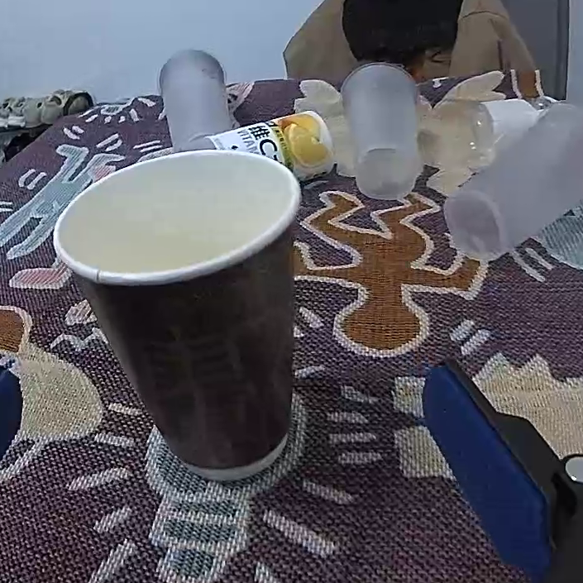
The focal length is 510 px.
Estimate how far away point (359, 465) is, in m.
0.212
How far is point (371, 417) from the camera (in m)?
0.237
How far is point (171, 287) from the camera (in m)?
0.144
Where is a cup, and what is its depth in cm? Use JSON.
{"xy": [176, 247], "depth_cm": 20.6}
